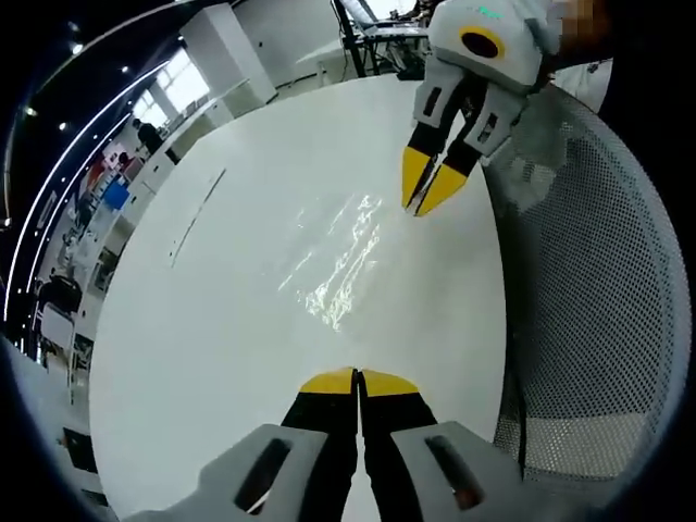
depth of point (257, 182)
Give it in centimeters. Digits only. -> 42.0
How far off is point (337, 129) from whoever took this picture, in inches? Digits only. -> 17.0
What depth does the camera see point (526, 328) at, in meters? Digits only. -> 0.183
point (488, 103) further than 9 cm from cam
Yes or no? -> yes
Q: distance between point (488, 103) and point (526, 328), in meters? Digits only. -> 0.212
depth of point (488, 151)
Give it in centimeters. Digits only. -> 13.7
